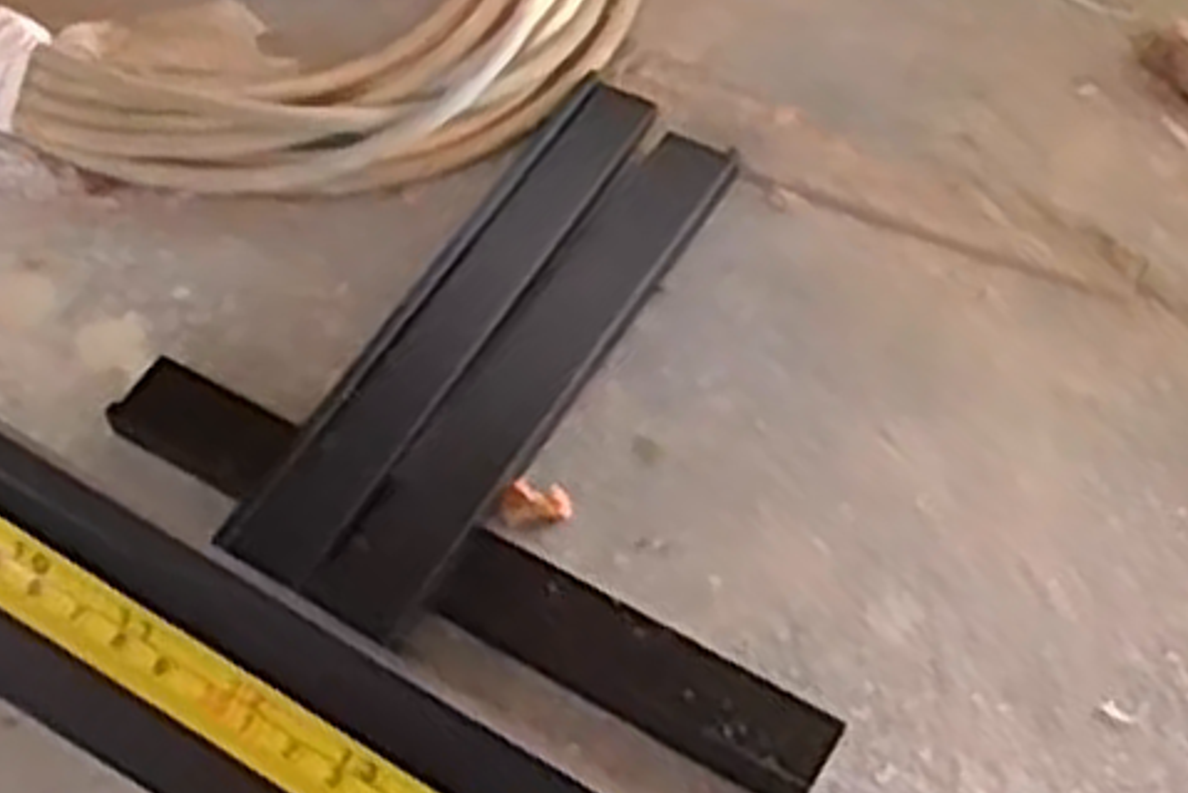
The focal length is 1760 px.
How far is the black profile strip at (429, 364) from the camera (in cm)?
91.6
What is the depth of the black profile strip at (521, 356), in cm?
89.6
